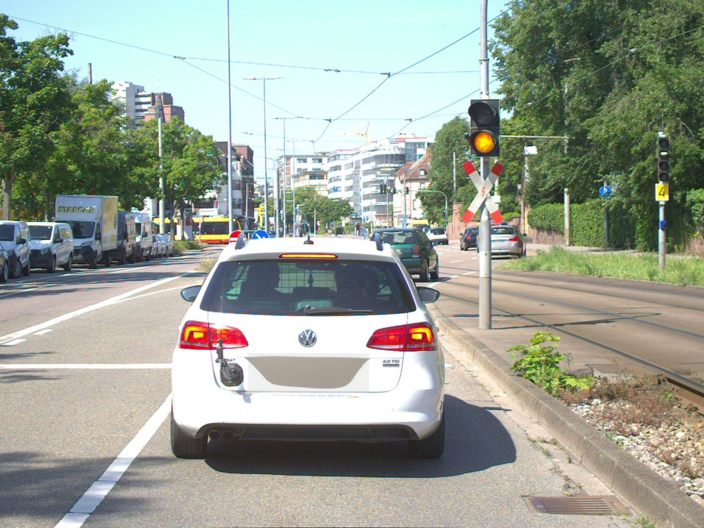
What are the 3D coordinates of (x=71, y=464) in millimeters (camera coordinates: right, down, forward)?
(-1805, 1287, 9687)

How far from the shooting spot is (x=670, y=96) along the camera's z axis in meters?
58.1

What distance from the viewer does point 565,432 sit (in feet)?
36.6

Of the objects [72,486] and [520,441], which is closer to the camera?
[72,486]

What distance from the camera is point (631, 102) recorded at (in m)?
61.7

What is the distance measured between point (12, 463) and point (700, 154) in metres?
50.3

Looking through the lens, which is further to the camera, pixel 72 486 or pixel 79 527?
pixel 72 486

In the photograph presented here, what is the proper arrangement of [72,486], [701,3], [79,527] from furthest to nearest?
1. [701,3]
2. [72,486]
3. [79,527]

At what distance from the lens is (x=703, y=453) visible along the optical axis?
413 inches

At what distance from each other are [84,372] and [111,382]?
45.5 inches

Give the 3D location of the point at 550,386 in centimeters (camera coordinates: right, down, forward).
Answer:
(172, 105, 1307)

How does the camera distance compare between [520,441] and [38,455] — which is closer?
[38,455]

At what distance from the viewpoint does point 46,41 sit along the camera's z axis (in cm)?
6248

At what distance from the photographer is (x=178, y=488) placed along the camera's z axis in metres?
8.87

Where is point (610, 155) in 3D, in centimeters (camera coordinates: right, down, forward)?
(1124, -467, 6583)

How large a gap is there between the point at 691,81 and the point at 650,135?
8.31 feet

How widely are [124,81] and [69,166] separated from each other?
29.7ft

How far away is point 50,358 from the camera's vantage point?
1744cm

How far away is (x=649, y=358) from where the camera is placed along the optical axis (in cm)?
1575

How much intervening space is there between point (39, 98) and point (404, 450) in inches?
2137

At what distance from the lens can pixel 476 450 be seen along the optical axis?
1059 centimetres

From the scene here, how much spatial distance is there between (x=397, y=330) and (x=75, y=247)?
49203 millimetres

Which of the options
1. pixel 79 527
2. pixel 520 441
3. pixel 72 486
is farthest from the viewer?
pixel 520 441
